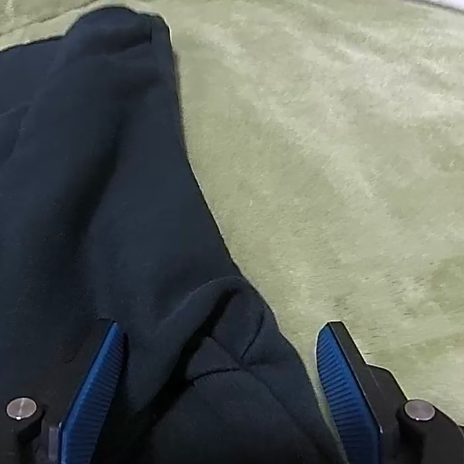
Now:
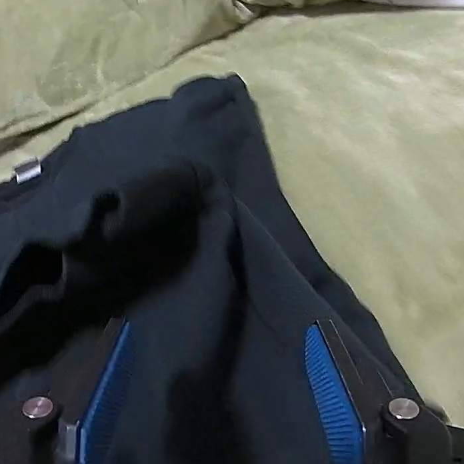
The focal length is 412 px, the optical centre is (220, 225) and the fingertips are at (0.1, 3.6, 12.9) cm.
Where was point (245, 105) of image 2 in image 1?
[161, 49]
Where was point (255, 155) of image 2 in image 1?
[161, 107]
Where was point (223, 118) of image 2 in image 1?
[132, 56]
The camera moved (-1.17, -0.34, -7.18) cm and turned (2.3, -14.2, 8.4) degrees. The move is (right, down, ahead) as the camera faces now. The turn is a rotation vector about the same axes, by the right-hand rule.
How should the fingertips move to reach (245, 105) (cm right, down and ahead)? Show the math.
In image 1: (161, 49)
Lens distortion: too large to triangulate
Depth ≈ 32.7 cm
Right of the camera ≈ 2.0 cm
Down from the camera ≈ -9.9 cm
From the fingertips = (right, down, depth) - fingertips = (2.0, -9.9, 32.7) - (0.1, 3.6, 12.9) = (1.9, -13.5, 19.8) cm
If I closed now, would that point be between the fingertips? no
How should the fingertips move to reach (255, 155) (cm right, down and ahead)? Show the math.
In image 1: (161, 107)
Lens distortion: too large to triangulate
Depth ≈ 29.3 cm
Right of the camera = (x - centre x) * depth / focal length = (255 - 220) * 29.3 / 412 = 2.5 cm
Down from the camera = (y - centre y) * depth / focal length = (155 - 225) * 29.3 / 412 = -5.0 cm
From the fingertips = (right, down, depth) - fingertips = (2.5, -5.0, 29.3) - (0.1, 3.6, 12.9) = (2.4, -8.6, 16.4) cm
If I closed now, would that point be between the fingertips? no
